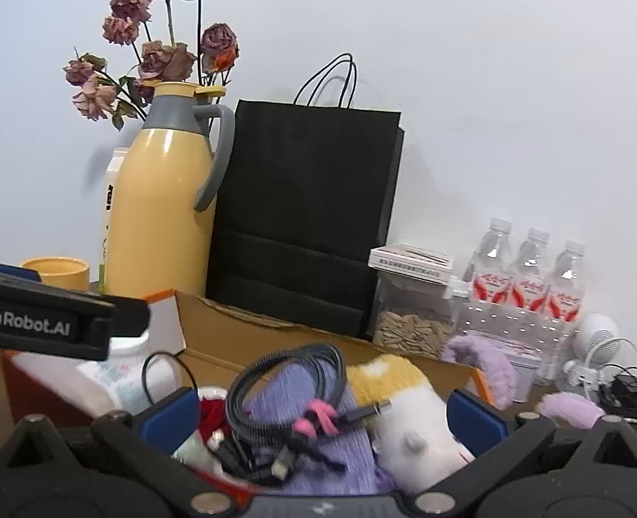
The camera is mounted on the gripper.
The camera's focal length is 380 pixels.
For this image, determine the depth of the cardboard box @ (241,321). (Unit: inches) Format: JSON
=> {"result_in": 14.8}
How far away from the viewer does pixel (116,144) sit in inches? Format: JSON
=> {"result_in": 28.6}
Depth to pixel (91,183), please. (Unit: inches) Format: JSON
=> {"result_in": 29.9}
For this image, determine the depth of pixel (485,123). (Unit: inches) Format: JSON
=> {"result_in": 20.6}
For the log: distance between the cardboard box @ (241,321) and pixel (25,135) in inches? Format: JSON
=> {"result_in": 40.2}
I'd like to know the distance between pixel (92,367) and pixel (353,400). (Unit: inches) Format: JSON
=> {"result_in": 7.3}
